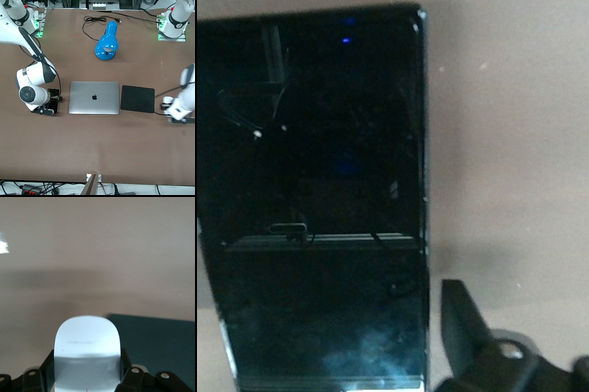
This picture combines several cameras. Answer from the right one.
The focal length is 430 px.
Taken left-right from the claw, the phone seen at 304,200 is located 0.1 inches to the left.
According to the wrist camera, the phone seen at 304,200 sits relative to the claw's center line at 1.8 inches up.
